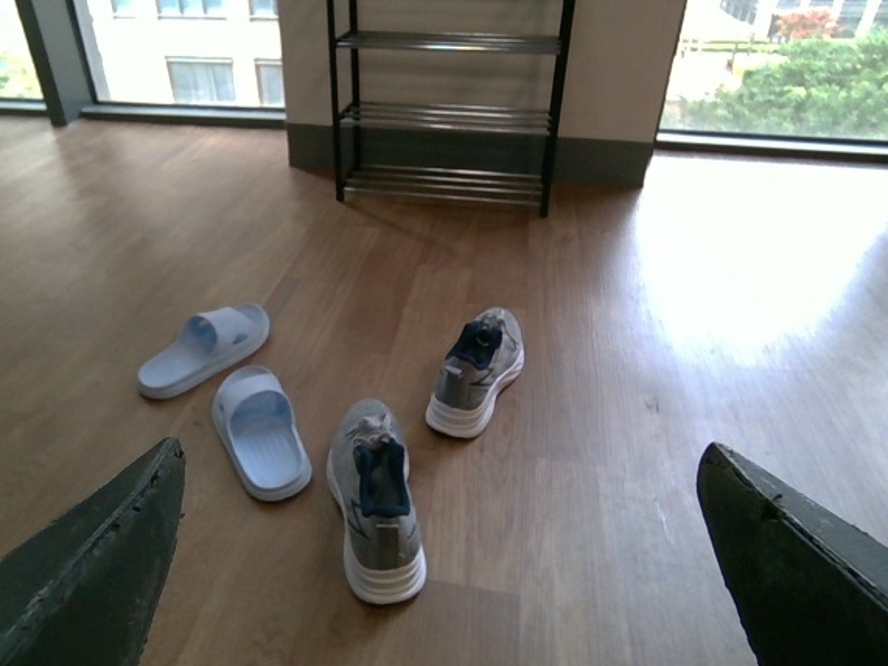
How much distance separates the camera from the rack seen at x=356, y=117? No need to be exact. 1592 millimeters.
How long is the sneaker seen at x=367, y=456, as best you can tell? No need to be exact. 233 millimeters.
